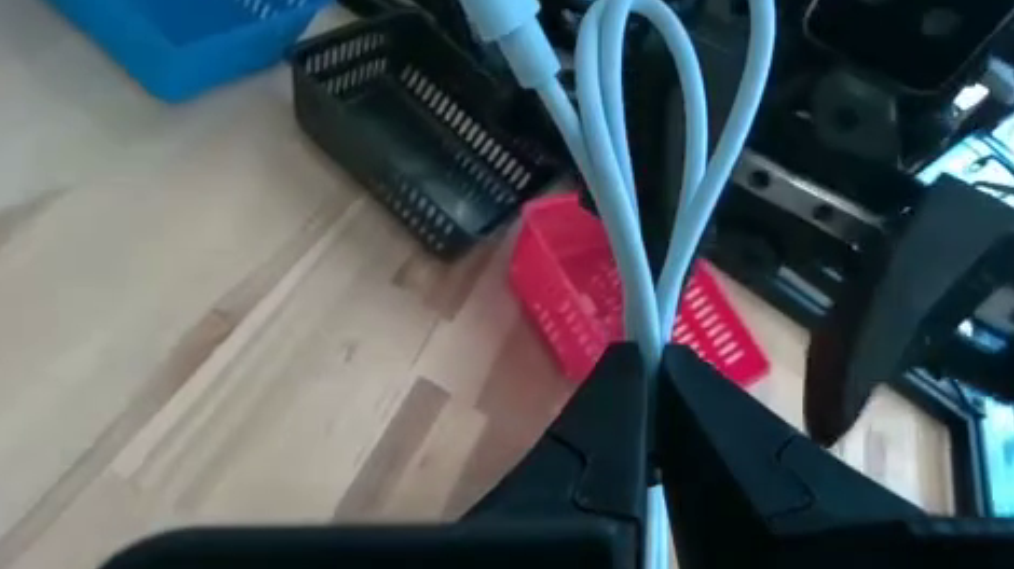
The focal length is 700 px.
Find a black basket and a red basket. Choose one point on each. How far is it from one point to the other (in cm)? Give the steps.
Black basket: pixel (398, 95), depth ≈ 47.6 cm
Red basket: pixel (566, 283), depth ≈ 39.4 cm
Difference across the image ≈ 17.1 cm
Depth difference = 47.6 - 39.4 = 8.2 cm
Distance = sqrt(difference across the image^2 + depth difference^2) = sqrt(17.1^2 + 8.2^2) = 19.0 cm
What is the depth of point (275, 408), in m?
0.330
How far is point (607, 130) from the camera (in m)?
0.099
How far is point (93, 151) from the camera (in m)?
0.354
